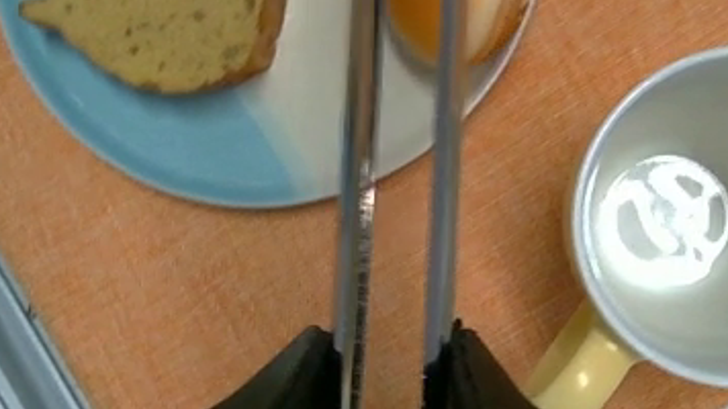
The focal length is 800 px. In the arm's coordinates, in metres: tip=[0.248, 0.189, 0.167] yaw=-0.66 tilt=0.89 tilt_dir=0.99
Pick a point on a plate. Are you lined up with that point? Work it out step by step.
Plate: at (256, 144)
Where the gripper would land if it went straight down: (445, 301)
Error right in the image ≈ -0.069 m
Error up in the image ≈ 0.056 m
Image right, in the arm's axes = (cos(yaw), sin(yaw)) = (cos(-0.66), sin(-0.66)) = (0.790, -0.613)
Image up, in the arm's axes = (-sin(yaw), cos(yaw)) = (0.613, 0.790)
Move = error right * image right + error up * image up = -0.069 * (0.790, -0.613) + 0.056 * (0.613, 0.790) = (-0.020, 0.087) m
New position = tip + move = (0.248, 0.189) + (-0.020, 0.087) = (0.228, 0.276) m
Length of the move = sqrt((-0.020)^2 + 0.087^2) = 0.089 m
Lined up (within 0.02 m)? 0.089 >= 0.02, so no
